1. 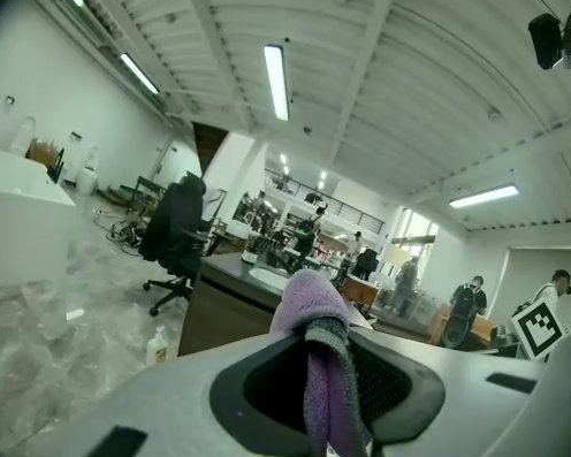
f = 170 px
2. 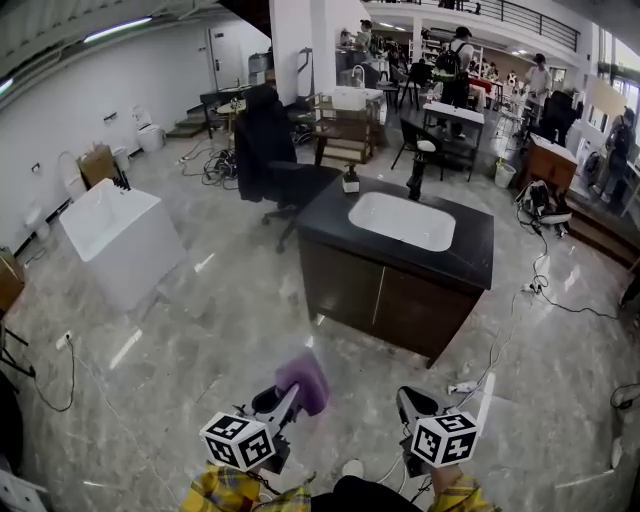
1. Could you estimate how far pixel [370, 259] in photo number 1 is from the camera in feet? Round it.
I'd estimate 11 feet.
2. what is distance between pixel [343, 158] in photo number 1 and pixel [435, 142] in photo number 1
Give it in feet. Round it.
Roughly 6 feet in a straight line.
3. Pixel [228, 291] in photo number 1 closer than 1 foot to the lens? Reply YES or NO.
NO
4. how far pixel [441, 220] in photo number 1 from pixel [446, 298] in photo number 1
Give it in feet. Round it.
It comes to 6 feet.
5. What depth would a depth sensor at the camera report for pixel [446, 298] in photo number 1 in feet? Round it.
10 feet, roughly.
